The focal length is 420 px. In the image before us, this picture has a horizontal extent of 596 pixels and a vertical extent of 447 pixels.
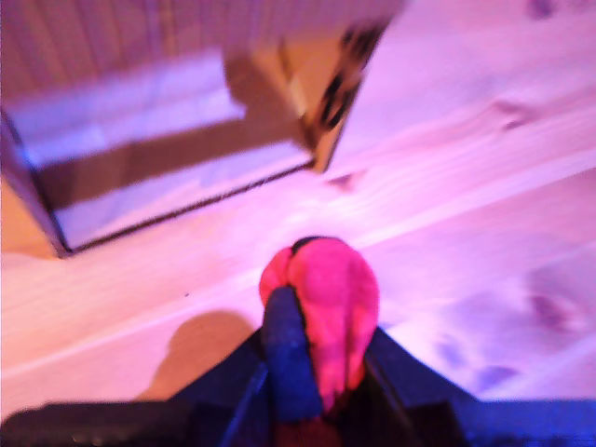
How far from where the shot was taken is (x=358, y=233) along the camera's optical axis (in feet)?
0.795

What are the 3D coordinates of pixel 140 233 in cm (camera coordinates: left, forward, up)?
(8.4, 21.9, -0.3)

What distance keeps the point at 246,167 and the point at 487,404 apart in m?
0.196

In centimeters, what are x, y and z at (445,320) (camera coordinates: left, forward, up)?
(-7.8, 22.9, -5.1)

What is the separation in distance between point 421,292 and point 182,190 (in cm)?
14.1

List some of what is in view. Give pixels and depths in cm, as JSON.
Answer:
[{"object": "pale sloped ramp", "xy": [141, 158], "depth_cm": 21.1}]

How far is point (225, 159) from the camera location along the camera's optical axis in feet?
0.750

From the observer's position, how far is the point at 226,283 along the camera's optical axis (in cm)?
21.6

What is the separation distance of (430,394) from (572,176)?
0.276 m

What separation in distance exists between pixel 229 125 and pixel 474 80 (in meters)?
0.197

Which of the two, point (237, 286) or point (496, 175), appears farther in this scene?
point (496, 175)

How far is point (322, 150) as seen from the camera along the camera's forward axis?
24.0cm

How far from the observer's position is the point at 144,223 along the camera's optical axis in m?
0.218

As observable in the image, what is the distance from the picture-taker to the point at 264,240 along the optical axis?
0.230m

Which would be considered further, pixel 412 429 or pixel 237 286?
pixel 237 286

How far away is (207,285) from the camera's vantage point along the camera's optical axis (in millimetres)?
214

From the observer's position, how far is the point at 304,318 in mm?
91

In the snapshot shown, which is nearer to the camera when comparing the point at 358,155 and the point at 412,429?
the point at 412,429
